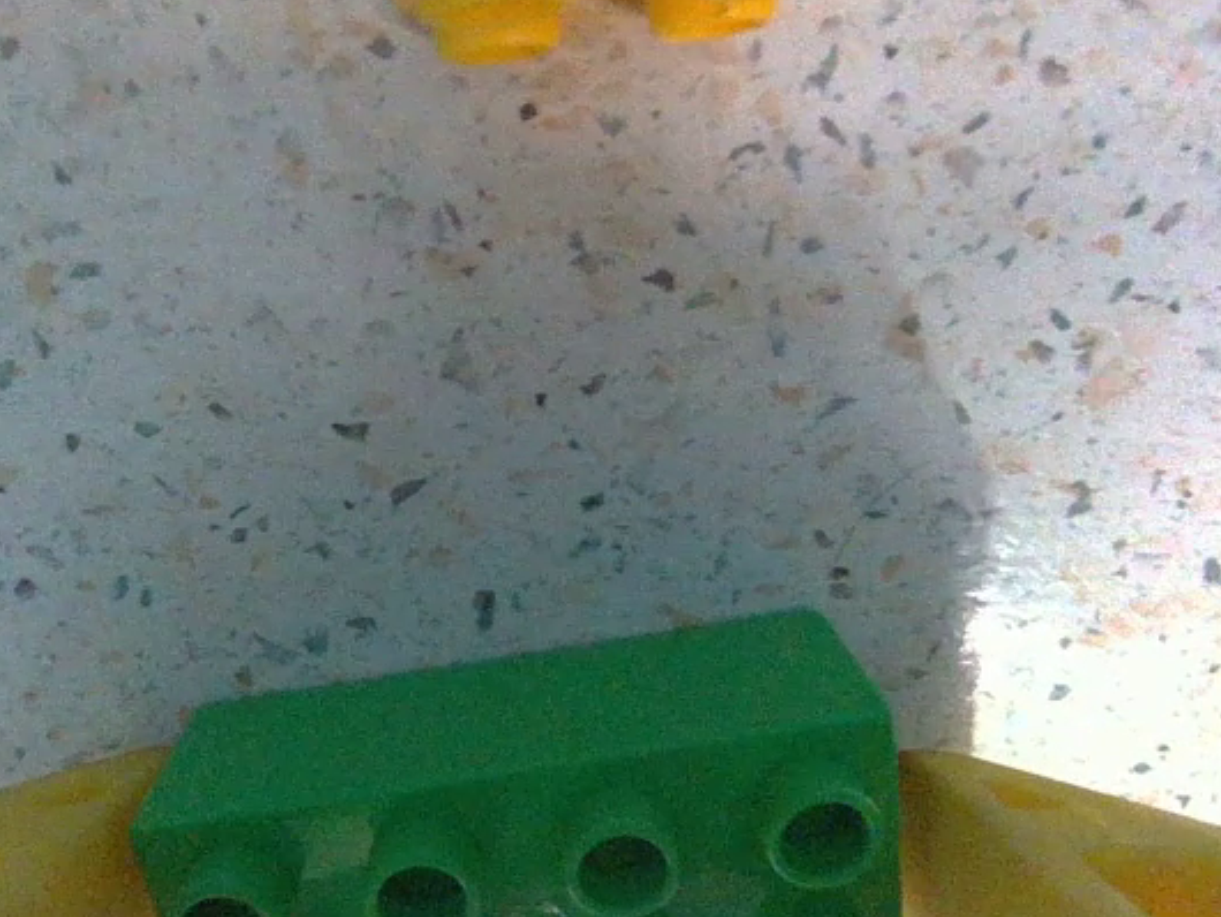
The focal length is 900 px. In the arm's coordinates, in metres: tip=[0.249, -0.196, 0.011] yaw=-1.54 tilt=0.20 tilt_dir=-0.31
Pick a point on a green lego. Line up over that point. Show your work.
Green lego: pixel (531, 816)
Going straight down, the gripper lands at: (542, 798)
Gap right in the image ≈ -0.002 m
Gap up in the image ≈ 0.011 m
Image right, in the arm's axes = (cos(yaw), sin(yaw)) = (cos(-1.54), sin(-1.54)) = (0.031, -1.000)
Image up, in the arm's axes = (-sin(yaw), cos(yaw)) = (1.000, 0.031)
Move = gap right × image right + gap up × image up = -0.002 × (0.031, -1.000) + 0.011 × (1.000, 0.031) = (0.011, 0.002) m
New position = tip + move = (0.249, -0.196) + (0.011, 0.002) = (0.260, -0.194) m
Length of the move = √(0.011² + 0.002²) = 0.011 m
Lined up already (within 0.02 m)? 0.011 < 0.02, so yes
